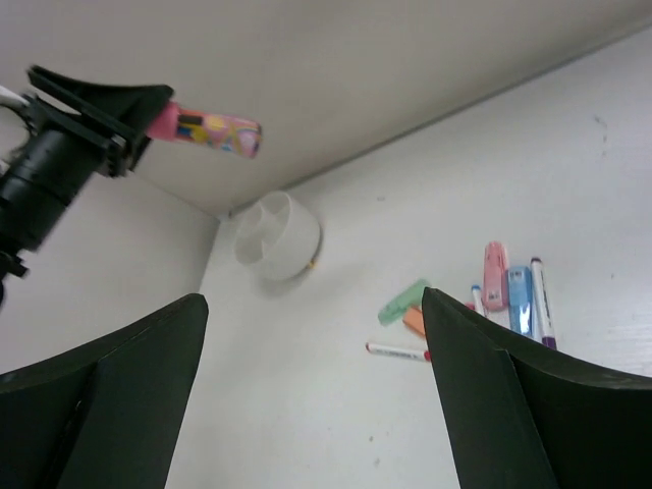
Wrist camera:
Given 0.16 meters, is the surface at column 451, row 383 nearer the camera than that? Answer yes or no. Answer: yes
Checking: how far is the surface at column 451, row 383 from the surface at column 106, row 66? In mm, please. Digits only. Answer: 805
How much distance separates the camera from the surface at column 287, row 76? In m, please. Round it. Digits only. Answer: 0.67
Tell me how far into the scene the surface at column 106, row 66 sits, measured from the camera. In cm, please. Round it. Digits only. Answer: 70
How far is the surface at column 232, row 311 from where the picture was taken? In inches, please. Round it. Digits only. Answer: 32
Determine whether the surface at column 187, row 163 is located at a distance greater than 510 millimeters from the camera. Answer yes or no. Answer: yes
